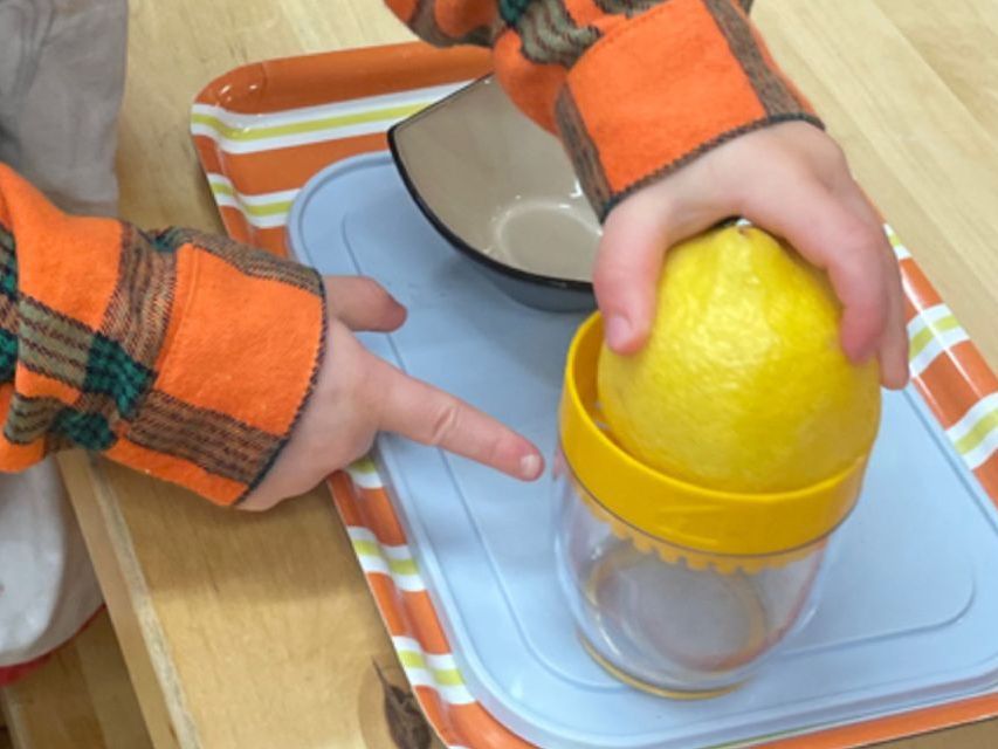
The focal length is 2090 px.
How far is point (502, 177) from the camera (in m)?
0.673
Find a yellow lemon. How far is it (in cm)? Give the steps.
Location: (741, 371)
Edge pixels: (663, 268), (825, 476)
Span in pixels = sqrt((825 - 663)^2 + (476 - 268)^2) = 264 px
Real span: about 6.1 cm
Depth = focal length * real span / span in pixels = 2090 * 6.1 / 264 = 48.3 cm
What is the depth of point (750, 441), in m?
0.480
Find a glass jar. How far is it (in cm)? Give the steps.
Location: (681, 552)
Edge pixels: (558, 426), (779, 644)
Span in pixels = sqrt((779 - 558)^2 + (644 - 426)^2) = 310 px
Real span: about 8.1 cm
Depth = focal length * real span / span in pixels = 2090 * 8.1 / 310 = 54.6 cm
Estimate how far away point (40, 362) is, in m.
0.531
